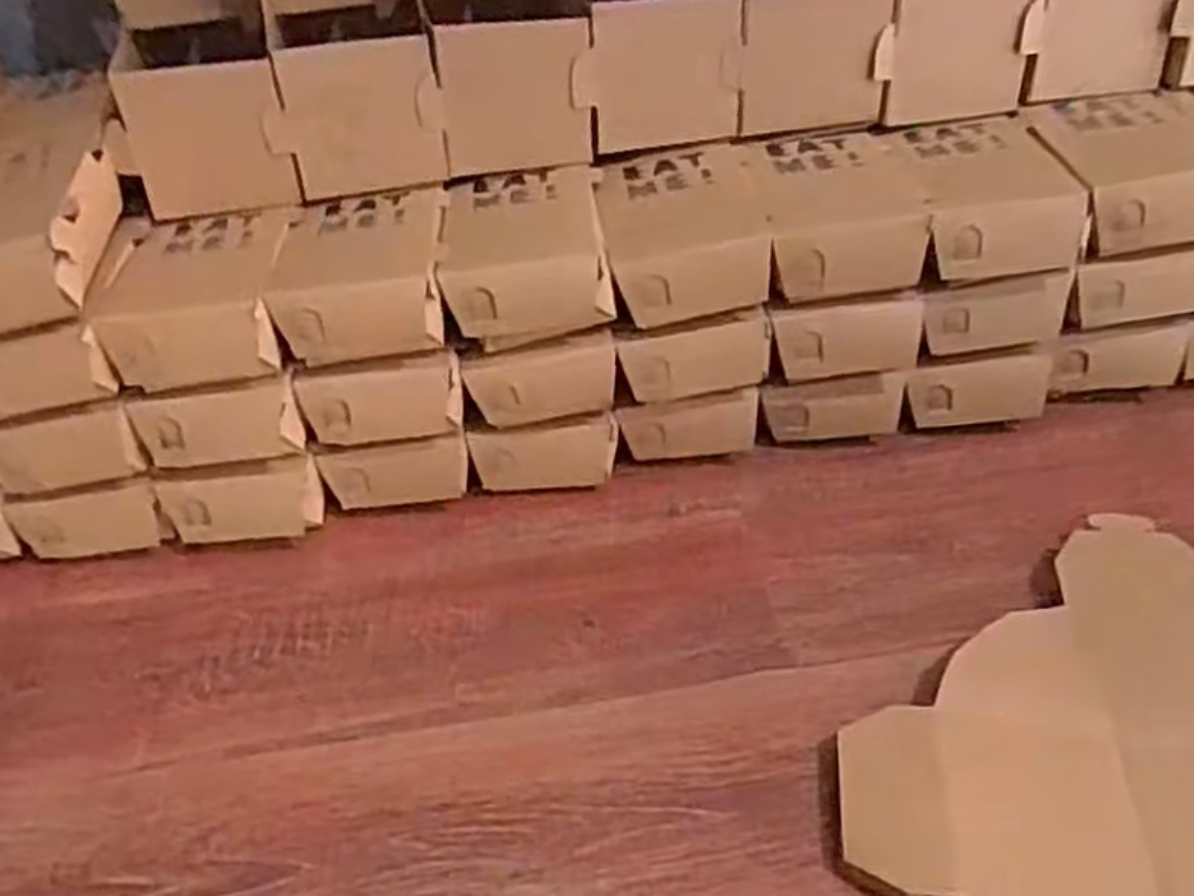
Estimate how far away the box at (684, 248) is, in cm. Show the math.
Opposite edges: (668, 151), (704, 317)
True span ≈ 10.2 cm
Apparent span = √((704 − 668)² + (317 − 151)²) = 170 px
Focal length ≈ 1060 px
Distance = focal length × true span / apparent span = 1060 × 10.2 / 170 = 63.6 cm
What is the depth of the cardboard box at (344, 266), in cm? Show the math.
Opposite edges: (264, 290), (440, 291)
True span ≈ 10.4 cm
Apparent span = √((440 − 264)² + (291 − 290)²) = 176 px
Distance = focal length × true span / apparent span = 1060 × 10.4 / 176 = 62.6 cm
